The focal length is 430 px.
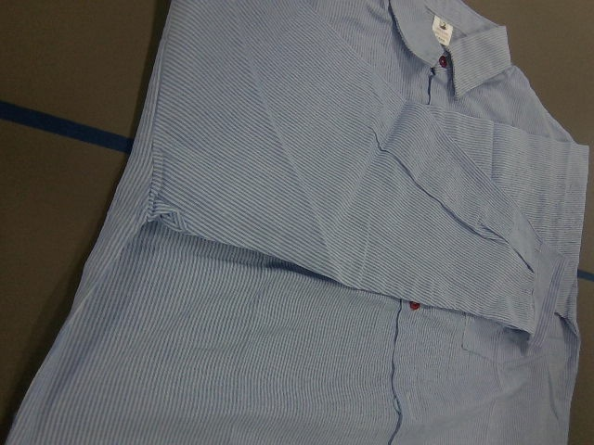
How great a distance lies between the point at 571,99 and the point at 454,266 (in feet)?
1.066

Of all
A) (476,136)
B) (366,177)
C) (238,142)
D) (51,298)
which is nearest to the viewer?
(51,298)

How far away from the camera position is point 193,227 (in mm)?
274

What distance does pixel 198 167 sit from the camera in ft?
0.921

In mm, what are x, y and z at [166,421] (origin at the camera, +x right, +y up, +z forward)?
(-81, -121, 266)

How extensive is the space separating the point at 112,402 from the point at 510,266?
1.280 ft

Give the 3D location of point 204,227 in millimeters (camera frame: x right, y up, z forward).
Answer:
(-60, -2, 277)

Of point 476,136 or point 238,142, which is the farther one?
point 476,136

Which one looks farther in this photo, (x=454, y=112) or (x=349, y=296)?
(x=454, y=112)

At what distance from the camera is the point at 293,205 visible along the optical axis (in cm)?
31.4

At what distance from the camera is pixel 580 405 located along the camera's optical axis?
0.509 metres

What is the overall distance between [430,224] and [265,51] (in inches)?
8.24

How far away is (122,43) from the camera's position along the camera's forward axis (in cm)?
27.3

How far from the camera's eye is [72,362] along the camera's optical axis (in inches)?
9.58

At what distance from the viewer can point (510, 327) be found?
439 millimetres

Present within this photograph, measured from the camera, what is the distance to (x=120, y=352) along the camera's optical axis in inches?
10.05

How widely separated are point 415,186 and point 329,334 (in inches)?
6.14

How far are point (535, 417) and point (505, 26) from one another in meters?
0.427

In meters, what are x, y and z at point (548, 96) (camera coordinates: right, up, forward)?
(0.310, 0.158, 0.530)

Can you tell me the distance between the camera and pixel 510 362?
445 millimetres

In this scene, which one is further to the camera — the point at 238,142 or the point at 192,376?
the point at 238,142

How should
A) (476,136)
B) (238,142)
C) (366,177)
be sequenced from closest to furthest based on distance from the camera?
(238,142), (366,177), (476,136)

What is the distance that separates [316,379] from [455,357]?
156 mm
